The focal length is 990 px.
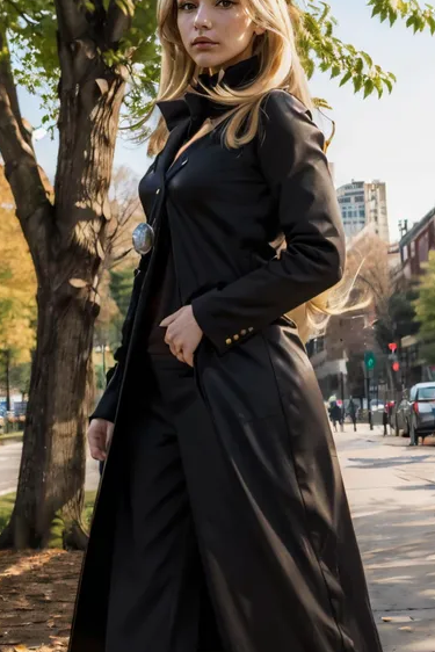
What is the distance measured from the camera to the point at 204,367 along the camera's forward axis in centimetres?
208

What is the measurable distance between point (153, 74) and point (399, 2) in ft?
7.79

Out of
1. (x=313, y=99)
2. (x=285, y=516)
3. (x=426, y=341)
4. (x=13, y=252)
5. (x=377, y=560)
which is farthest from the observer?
(x=426, y=341)

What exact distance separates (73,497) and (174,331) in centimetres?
583

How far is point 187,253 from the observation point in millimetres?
2153

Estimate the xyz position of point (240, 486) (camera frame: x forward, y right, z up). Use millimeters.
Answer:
(1991, 46, -321)

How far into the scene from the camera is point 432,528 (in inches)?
319

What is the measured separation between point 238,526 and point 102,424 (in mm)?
509

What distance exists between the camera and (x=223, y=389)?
2.05 meters

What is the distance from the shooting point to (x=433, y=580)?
5766 mm

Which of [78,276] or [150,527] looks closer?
[150,527]

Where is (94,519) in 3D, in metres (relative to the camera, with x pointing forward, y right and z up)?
(2.16, -0.27, -0.42)

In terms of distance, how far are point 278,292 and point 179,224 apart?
28cm

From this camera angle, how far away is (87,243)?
756cm

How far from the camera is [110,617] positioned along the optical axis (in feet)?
6.91

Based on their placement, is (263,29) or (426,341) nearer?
(263,29)

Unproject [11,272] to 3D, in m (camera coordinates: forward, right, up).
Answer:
(32.04, -6.63, 1.73)

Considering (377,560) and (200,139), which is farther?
(377,560)

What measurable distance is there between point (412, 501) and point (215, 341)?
345 inches

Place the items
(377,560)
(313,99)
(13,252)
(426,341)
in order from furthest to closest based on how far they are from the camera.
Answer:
(426,341), (13,252), (377,560), (313,99)

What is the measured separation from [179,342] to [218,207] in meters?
0.31

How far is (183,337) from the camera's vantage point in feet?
6.79

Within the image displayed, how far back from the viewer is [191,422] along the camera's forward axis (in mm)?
2071
